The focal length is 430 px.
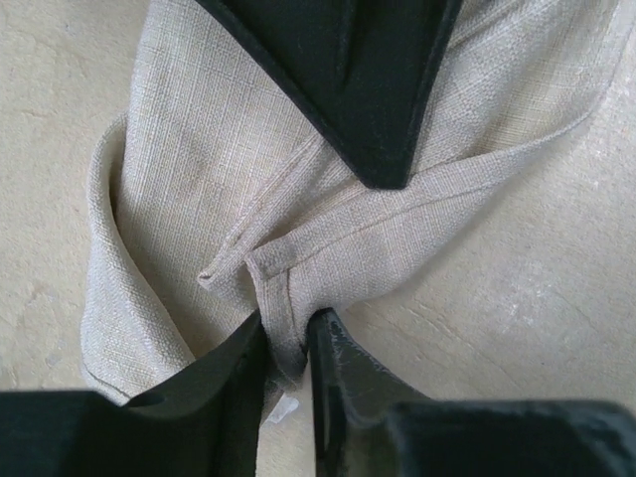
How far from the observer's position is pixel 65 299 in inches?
7.05

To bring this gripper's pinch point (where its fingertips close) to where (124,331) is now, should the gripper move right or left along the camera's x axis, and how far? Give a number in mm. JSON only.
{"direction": "left", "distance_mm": 64}

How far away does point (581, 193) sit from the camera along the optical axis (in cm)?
13.5

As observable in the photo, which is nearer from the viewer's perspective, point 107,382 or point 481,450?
point 481,450

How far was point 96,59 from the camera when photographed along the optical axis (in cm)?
15.7

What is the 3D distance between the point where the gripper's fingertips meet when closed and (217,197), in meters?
0.05

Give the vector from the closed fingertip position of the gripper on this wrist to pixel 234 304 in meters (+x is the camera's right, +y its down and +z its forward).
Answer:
(-0.022, -0.003, 0.005)

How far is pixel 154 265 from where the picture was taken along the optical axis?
0.510ft

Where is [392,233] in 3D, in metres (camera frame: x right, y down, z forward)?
(0.023, -0.002, 0.135)

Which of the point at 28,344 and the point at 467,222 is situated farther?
the point at 28,344

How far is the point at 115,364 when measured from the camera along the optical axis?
0.16m

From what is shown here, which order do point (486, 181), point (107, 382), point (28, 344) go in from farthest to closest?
point (28, 344), point (107, 382), point (486, 181)

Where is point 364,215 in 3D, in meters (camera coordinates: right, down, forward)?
(0.014, -0.007, 0.134)

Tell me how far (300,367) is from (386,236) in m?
0.05

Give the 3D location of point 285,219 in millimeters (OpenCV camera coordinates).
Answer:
(-11, -6, 141)

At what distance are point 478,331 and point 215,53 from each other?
12.9 cm

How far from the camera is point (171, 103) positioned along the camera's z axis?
14.3 cm

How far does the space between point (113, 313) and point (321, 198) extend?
0.294ft

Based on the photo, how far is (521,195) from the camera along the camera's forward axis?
5.45 inches

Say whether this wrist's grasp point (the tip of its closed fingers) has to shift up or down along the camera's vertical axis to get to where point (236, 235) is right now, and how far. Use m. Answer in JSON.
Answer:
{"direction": "up", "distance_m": 0.028}

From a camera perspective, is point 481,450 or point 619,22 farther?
point 619,22

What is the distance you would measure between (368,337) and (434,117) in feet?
0.26

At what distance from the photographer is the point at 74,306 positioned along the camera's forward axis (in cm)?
17.9

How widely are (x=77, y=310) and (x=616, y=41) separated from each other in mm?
216

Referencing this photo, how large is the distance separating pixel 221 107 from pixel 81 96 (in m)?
0.06

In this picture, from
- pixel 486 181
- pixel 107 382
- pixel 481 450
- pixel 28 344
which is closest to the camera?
pixel 481 450

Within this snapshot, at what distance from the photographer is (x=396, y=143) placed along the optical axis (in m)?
0.12
